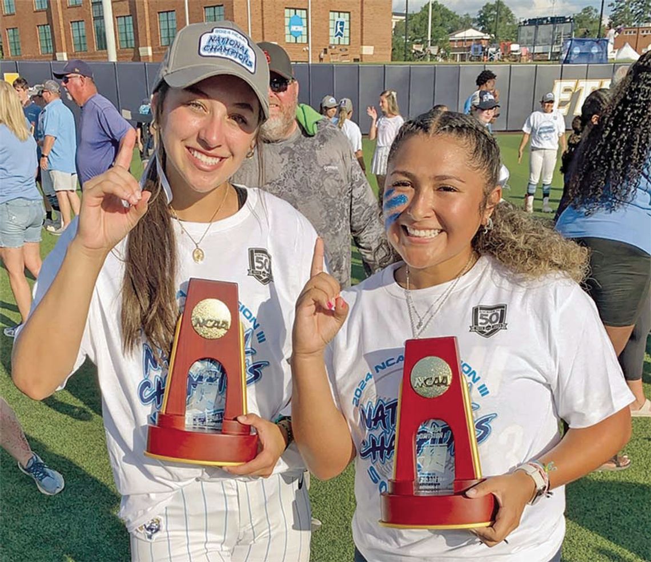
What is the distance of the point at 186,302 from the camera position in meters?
1.48

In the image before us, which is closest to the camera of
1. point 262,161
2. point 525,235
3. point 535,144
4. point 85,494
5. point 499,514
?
point 499,514

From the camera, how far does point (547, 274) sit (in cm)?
146

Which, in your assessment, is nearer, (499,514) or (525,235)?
(499,514)

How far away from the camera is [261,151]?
89.8 inches

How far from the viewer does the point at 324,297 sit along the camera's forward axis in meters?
1.37

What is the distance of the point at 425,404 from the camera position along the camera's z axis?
53.7 inches

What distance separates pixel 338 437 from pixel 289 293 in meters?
0.41

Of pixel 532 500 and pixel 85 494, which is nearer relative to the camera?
pixel 532 500

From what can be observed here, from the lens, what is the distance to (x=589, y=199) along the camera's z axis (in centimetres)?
293

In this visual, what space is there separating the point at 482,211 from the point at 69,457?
312cm

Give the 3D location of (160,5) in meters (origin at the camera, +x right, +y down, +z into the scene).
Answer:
(-10.14, -16.89, 36.25)

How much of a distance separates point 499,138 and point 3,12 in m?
36.7

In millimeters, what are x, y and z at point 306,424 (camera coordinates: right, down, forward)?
(-47, 349, 1439)

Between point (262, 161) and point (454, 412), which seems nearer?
point (454, 412)

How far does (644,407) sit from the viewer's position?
3963 millimetres

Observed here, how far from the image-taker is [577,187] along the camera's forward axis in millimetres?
2998

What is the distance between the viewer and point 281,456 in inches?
64.1

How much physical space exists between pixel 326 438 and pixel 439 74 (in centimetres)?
2086

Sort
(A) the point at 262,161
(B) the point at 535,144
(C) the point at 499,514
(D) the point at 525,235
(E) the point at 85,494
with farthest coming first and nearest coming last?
(B) the point at 535,144
(E) the point at 85,494
(A) the point at 262,161
(D) the point at 525,235
(C) the point at 499,514

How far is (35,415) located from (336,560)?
246 cm

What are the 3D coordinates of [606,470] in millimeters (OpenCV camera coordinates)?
(1617, 1095, 3402)

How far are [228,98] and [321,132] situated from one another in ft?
4.84
